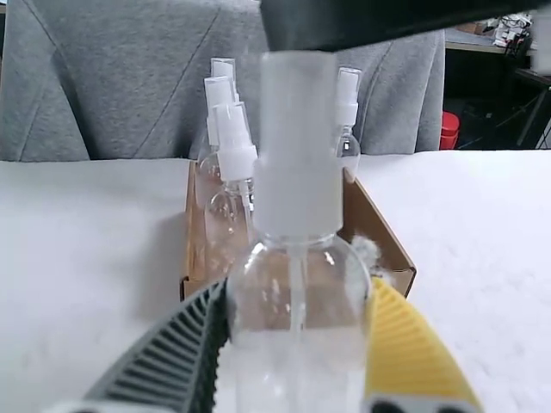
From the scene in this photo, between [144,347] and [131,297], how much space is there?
248 millimetres

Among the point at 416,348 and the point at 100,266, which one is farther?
the point at 100,266

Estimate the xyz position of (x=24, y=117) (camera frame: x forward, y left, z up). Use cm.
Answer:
(46.4, 30.1, 10.8)

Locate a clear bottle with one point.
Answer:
(297, 319)

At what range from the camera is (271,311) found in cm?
10.4

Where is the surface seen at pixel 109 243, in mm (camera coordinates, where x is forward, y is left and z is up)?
(373, 160, -34)

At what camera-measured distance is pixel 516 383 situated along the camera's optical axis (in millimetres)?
279

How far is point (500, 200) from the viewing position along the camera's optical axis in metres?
0.504

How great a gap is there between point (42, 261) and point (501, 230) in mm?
473

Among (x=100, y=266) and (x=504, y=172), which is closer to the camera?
(x=100, y=266)

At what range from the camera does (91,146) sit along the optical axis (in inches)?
20.31

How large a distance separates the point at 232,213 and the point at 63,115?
12.88 inches

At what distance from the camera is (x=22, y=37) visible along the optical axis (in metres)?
0.417

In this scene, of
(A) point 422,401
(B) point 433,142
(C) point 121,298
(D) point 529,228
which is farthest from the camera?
(B) point 433,142

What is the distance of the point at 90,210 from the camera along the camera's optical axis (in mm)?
416

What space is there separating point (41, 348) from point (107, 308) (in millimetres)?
50

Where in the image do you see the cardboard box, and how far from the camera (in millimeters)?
(387, 249), 319 millimeters

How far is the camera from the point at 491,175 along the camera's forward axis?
568 mm

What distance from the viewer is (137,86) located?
1.528 ft
